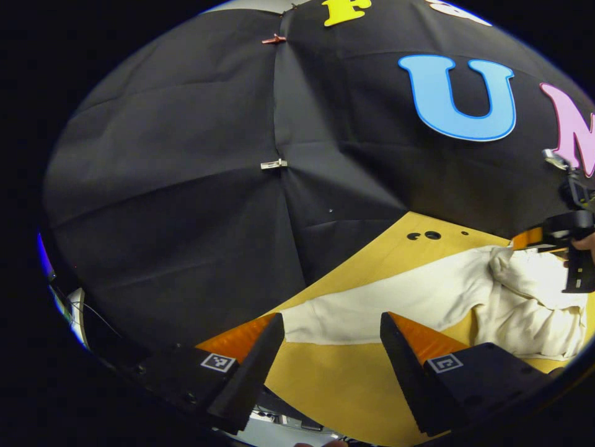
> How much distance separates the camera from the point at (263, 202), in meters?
I'd say 0.685 meters.
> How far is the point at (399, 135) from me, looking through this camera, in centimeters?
Its depth is about 48.9 centimeters.
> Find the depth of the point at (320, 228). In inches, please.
That's 29.6 inches.
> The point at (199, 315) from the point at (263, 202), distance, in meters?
Approximately 0.553 meters.
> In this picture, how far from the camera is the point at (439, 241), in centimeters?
Approximately 46.0 centimeters.
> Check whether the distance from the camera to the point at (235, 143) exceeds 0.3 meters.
Yep
